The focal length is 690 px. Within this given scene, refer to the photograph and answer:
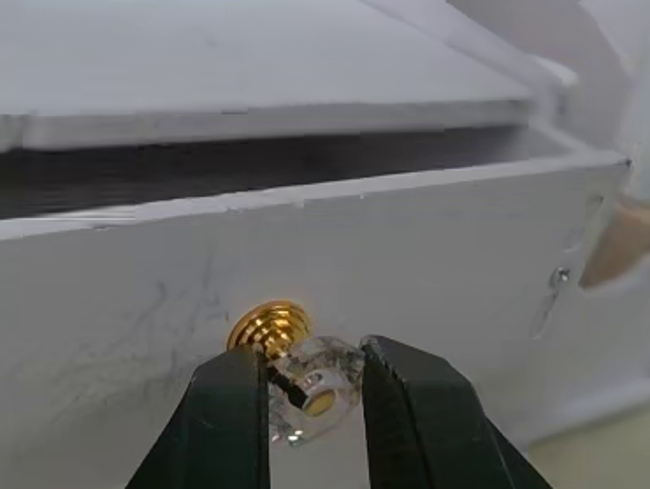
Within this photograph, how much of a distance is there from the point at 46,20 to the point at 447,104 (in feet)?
0.279

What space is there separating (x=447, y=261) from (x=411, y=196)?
19 millimetres

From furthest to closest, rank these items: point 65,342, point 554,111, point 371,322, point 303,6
1. point 303,6
2. point 554,111
3. point 371,322
4. point 65,342

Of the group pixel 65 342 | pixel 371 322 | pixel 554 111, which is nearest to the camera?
pixel 65 342

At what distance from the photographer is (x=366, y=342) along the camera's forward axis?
3.88 inches

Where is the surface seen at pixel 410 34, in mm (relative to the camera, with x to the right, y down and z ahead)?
(20, -51, 179)

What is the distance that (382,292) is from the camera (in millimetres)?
116

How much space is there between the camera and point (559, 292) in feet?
0.482

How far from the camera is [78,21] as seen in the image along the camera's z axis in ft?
0.484

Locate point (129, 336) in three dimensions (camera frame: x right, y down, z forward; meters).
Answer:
(-0.027, 0.013, 0.094)

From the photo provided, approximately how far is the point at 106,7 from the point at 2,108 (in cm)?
7.0

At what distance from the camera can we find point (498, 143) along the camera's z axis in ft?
0.496

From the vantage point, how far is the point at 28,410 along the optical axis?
9.3 cm

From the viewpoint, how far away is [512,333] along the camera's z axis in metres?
0.146

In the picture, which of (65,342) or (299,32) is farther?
(299,32)

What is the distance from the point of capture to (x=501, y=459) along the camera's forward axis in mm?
70

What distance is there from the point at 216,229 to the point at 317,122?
38 mm

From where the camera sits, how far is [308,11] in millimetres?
183

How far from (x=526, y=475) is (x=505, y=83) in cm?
10.3

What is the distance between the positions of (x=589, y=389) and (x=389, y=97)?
0.486ft

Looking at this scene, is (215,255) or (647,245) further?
(647,245)

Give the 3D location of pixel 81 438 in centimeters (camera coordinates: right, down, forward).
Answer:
(-3.7, 3.0, 10.1)
